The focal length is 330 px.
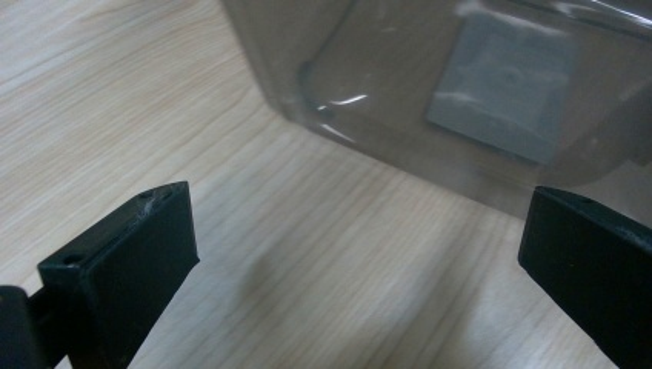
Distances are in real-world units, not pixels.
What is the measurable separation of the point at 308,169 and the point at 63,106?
0.376 ft

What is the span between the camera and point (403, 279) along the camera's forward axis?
116 mm

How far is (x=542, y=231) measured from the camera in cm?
7.9

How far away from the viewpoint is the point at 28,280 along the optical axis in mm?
117

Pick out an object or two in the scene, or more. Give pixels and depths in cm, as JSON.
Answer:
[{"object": "bin", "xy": [462, 93], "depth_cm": 14.3}]

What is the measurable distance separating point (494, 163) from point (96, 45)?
0.192 meters

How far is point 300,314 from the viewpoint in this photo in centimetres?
11.2

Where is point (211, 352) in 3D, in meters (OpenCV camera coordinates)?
(-0.037, 0.054, 0.108)

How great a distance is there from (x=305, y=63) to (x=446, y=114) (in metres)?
0.068

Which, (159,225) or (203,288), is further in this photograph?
(203,288)

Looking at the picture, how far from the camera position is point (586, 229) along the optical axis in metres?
0.068

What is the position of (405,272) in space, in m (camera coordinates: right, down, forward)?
(0.028, 0.031, 0.117)

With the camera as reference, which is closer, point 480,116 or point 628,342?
point 628,342

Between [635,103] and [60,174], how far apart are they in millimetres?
239

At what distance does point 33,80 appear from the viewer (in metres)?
0.154

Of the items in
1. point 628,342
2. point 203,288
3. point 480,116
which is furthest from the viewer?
point 480,116

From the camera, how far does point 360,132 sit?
0.459 feet

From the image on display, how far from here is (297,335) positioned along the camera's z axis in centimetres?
10.9
